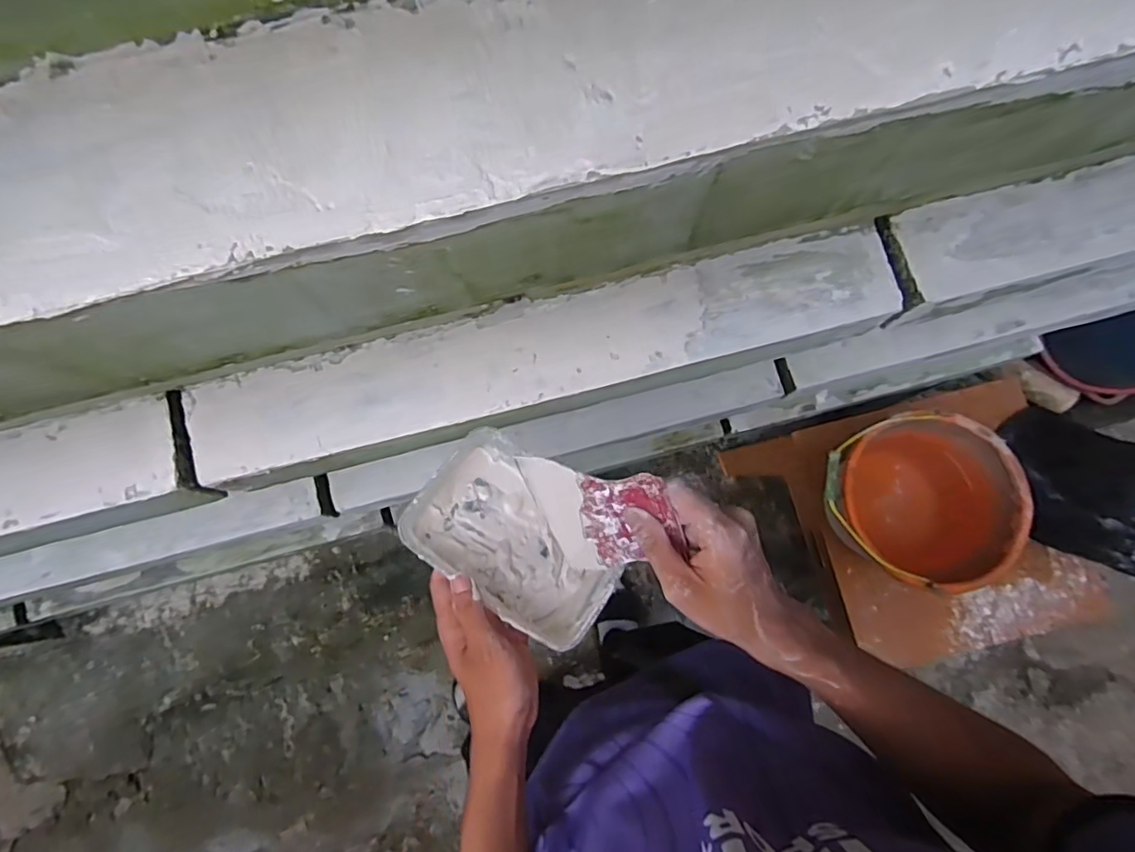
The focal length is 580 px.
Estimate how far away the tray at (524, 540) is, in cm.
47.4
